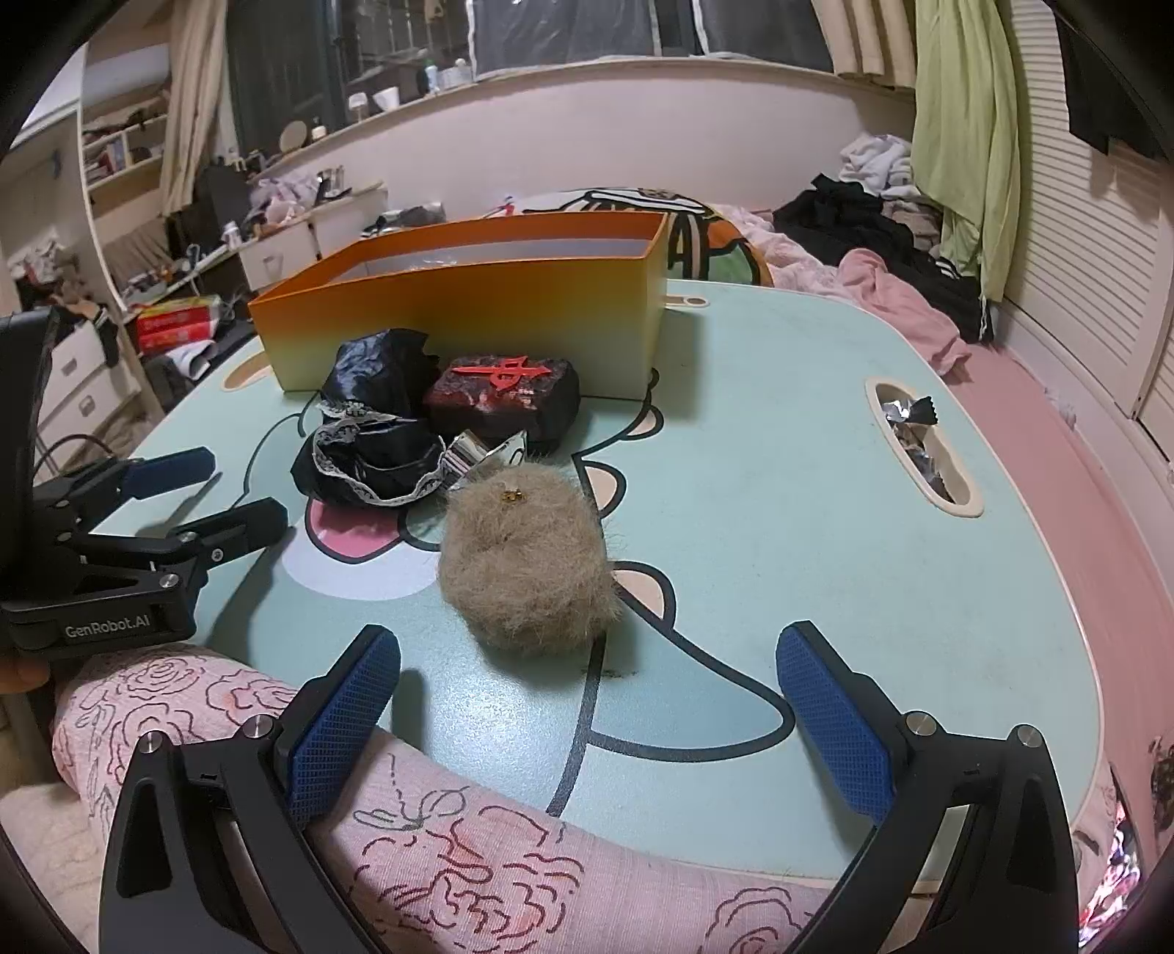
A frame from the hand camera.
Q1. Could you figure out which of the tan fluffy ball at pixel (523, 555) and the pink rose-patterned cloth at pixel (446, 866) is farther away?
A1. the tan fluffy ball

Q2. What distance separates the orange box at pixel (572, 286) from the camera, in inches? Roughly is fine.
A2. 6 in

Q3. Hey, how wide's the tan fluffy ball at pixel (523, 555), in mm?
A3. 42 mm

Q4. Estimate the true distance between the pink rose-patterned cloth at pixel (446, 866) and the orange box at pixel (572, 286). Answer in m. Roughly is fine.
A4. 0.18 m

